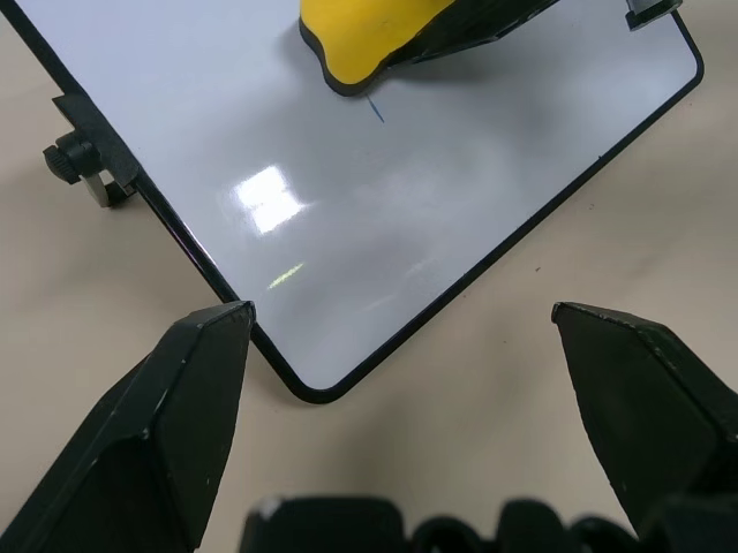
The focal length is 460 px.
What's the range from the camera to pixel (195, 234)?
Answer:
The depth is 15.1 centimeters.
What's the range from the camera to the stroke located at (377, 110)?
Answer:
The depth is 17.7 centimeters.
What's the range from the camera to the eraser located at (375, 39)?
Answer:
The depth is 15.6 centimeters.
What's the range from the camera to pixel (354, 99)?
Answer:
The depth is 17.4 centimeters.
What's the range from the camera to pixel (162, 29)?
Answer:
The depth is 15.3 centimeters.
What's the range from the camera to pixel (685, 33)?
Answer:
The depth is 25.0 centimeters.
